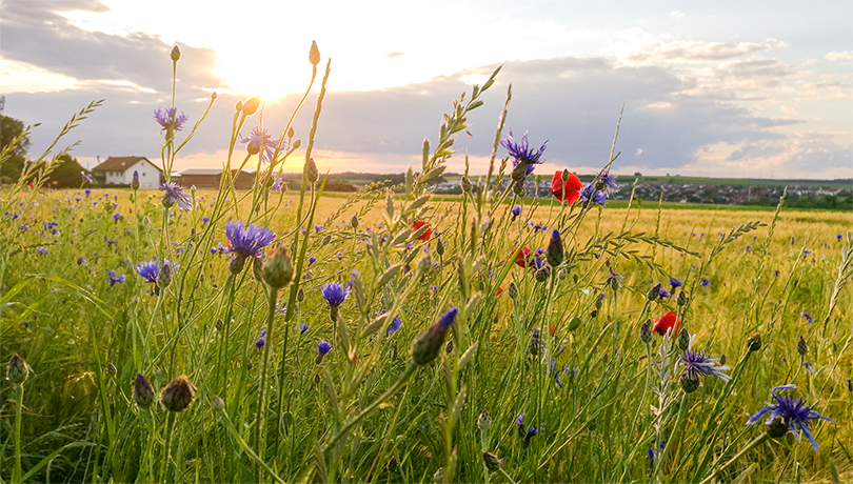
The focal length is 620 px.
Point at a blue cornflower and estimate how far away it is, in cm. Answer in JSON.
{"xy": [790, 414], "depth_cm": 31.3}
